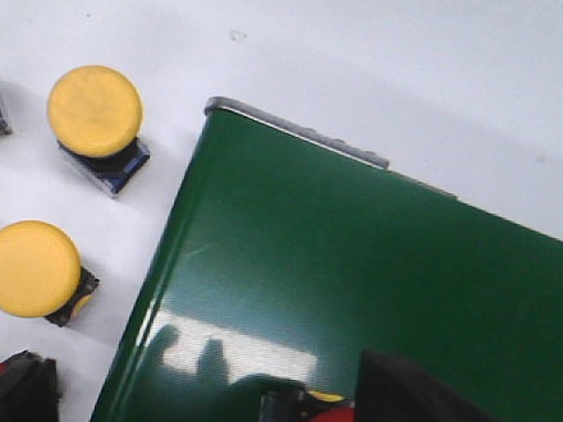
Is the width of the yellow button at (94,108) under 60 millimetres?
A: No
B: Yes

B

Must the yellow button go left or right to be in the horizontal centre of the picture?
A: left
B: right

B

